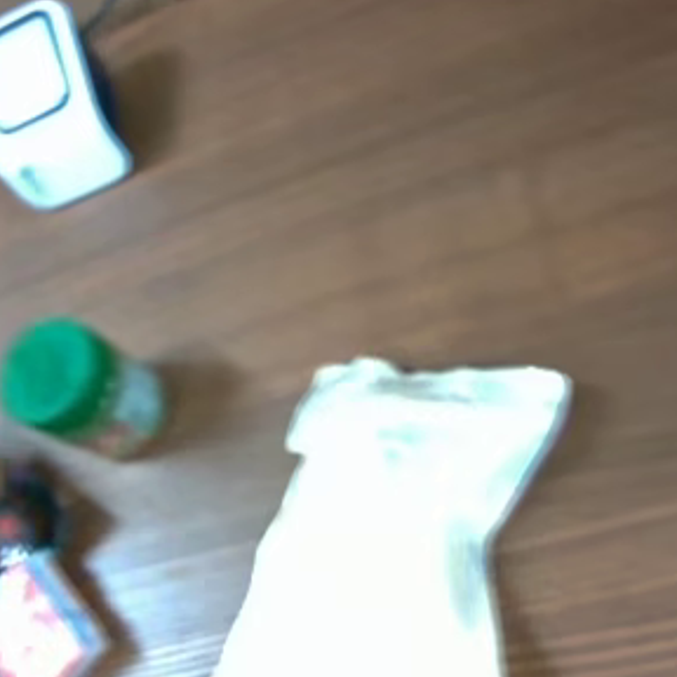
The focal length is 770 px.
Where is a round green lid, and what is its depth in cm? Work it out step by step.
Location: (57, 370)
Endpoints: (38, 425), (73, 320)
Size in pixels = √((73 - 38)² + (425 - 320)²) = 111 px
True size ≈ 6.2 cm
Distance from the camera = focal length · true size / size in pixels = 770 · 6.2 / 111 = 43.0 cm
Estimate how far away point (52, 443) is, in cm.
51.3
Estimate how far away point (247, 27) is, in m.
0.604
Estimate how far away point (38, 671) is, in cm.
41.9
